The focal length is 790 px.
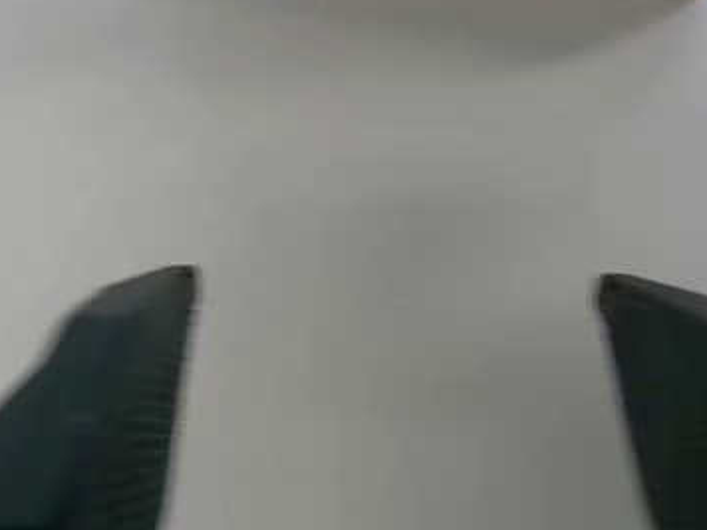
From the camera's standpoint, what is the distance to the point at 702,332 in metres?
0.076

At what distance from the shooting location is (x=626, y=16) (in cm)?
25.4

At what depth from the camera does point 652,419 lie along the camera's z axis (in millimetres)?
88

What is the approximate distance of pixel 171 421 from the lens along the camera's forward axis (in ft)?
0.281

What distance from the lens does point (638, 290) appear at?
93mm
